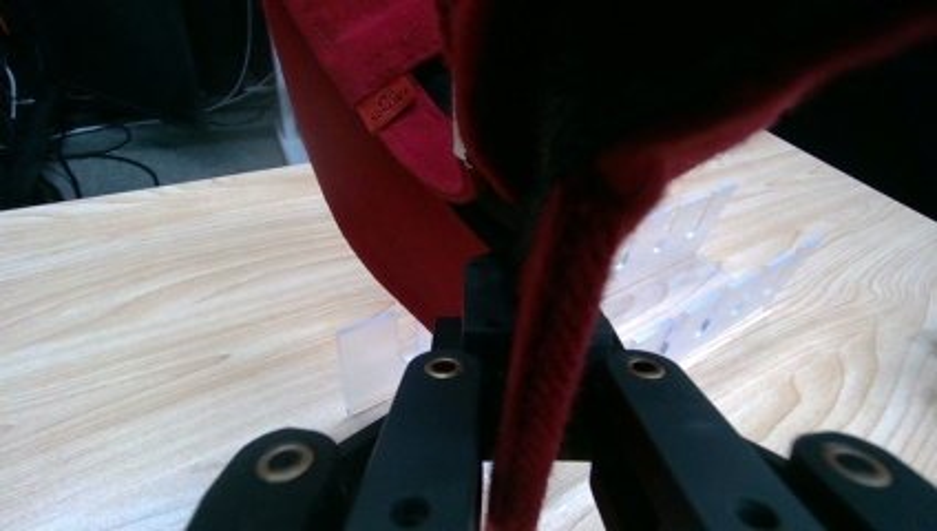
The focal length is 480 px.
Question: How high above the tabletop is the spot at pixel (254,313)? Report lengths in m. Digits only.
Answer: 0.000

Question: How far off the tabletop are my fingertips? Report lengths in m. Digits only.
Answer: 0.149

